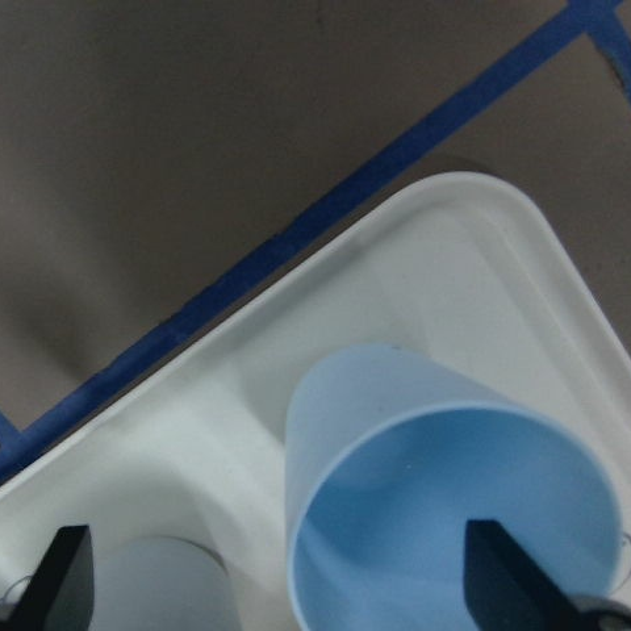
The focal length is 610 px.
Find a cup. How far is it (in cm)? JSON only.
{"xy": [402, 450], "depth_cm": 20.4}
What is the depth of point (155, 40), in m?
0.183
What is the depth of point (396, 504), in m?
0.198
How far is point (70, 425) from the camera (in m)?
0.211
